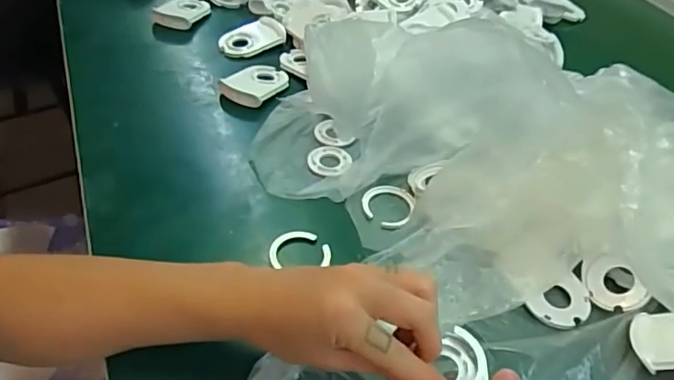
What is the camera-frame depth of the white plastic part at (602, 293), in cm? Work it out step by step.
Opposite edges: (582, 283), (642, 284)
True span parallel to the image plane ≈ 4.9 cm
Span in pixels = √((642 − 582)² + (284 − 283)²) = 60 px
Focal length ≈ 570 px
Distance from the camera = focal length × true span ÷ span in pixels = 570 × 4.9 ÷ 60 = 46.5 cm
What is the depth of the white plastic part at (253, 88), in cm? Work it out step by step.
Opposite edges: (227, 98), (286, 72)
True span parallel to the image plane ≈ 7.4 cm
Span in pixels = √((286 − 227)² + (98 − 72)²) = 64 px
Distance from the camera = focal length × true span ÷ span in pixels = 570 × 7.4 ÷ 64 = 65.9 cm
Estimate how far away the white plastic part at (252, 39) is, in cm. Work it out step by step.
Opposite edges: (221, 51), (283, 25)
True span parallel to the image plane ≈ 8.6 cm
Span in pixels = √((283 − 221)² + (51 − 25)²) = 67 px
Distance from the camera = focal length × true span ÷ span in pixels = 570 × 8.6 ÷ 67 = 73.2 cm
